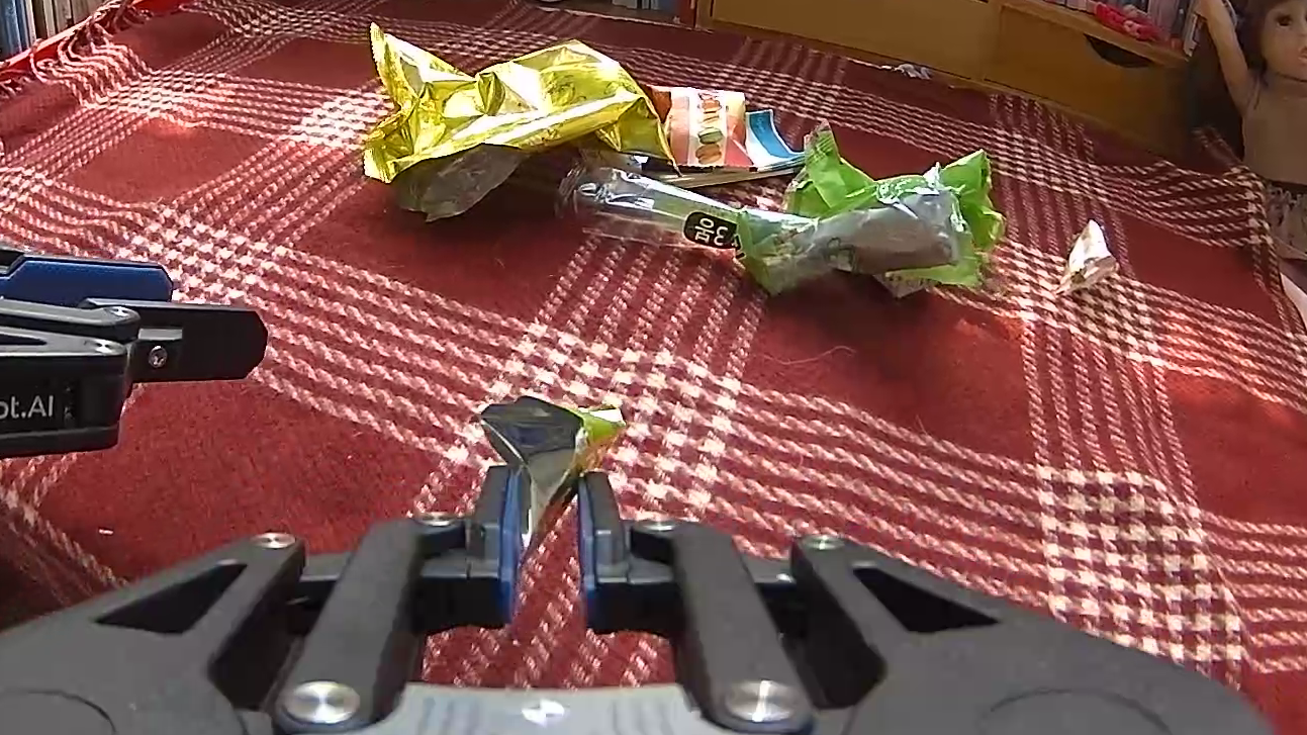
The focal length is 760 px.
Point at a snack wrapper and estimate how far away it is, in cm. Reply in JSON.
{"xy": [450, 142], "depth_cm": 33.8}
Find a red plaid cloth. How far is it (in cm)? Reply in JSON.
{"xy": [1123, 461], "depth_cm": 21.9}
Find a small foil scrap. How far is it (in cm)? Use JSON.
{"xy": [1090, 260], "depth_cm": 28.9}
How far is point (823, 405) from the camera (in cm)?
25.2
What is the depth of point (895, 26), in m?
0.541
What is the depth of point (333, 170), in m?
0.380
